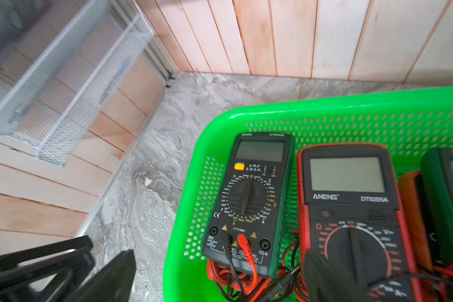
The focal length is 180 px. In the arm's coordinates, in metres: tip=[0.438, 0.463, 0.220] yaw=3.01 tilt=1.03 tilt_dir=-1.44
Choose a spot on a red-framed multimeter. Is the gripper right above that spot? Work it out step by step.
Red-framed multimeter: pixel (351, 219)
Where the gripper would land: (259, 264)
Gap right in the image ≈ 0.087 m
Gap up in the image ≈ 0.036 m
Image right, in the arm's axes = (cos(yaw), sin(yaw)) = (cos(3.01), sin(3.01)) = (-0.991, 0.131)
Image up, in the arm's axes = (-sin(yaw), cos(yaw)) = (-0.131, -0.991)
Move = gap right × image right + gap up × image up = 0.087 × (-0.991, 0.131) + 0.036 × (-0.131, -0.991) = (-0.091, -0.024) m
Goal = tip + move = (0.438, 0.463) + (-0.091, -0.024) = (0.347, 0.439) m
Distance to move = √((-0.091)² + (-0.024)²) = 0.094 m
Lined up (within 0.02 m)? 0.094 ≥ 0.02, so no
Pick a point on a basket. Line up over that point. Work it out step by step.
Basket: pixel (413, 121)
Where the gripper would land: (259, 264)
Gap right in the image ≈ 0.173 m
Gap up in the image ≈ 0.129 m
Image right, in the arm's axes = (cos(yaw), sin(yaw)) = (cos(3.01), sin(3.01)) = (-0.991, 0.131)
Image up, in the arm's axes = (-sin(yaw), cos(yaw)) = (-0.131, -0.991)
Move = gap right × image right + gap up × image up = 0.173 × (-0.991, 0.131) + 0.129 × (-0.131, -0.991) = (-0.188, -0.105) m
Goal = tip + move = (0.438, 0.463) + (-0.188, -0.105) = (0.250, 0.358) m
Distance to move = √((-0.188)² + (-0.105)²) = 0.215 m
Lined up to begin with (within 0.02 m)? 0.215 ≥ 0.02, so no
